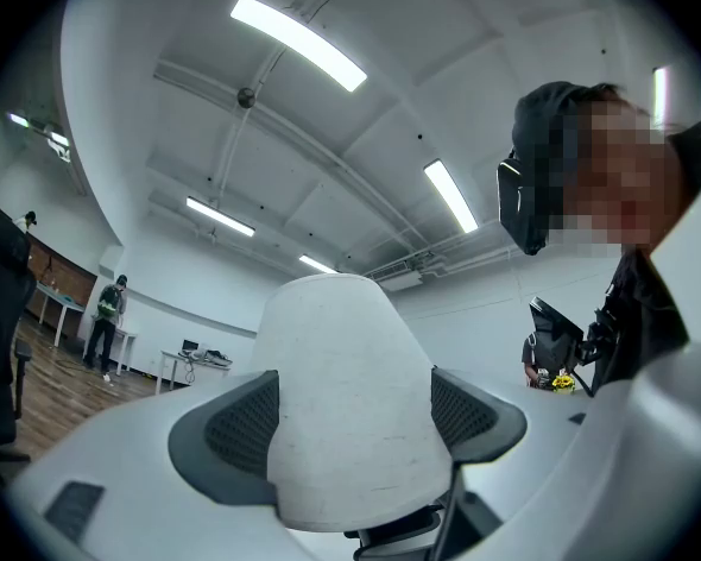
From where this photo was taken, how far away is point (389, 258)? 420cm.
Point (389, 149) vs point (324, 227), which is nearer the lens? Point (389, 149).
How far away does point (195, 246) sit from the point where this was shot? 317cm.
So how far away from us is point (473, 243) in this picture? 304cm.
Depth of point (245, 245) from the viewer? 363cm.
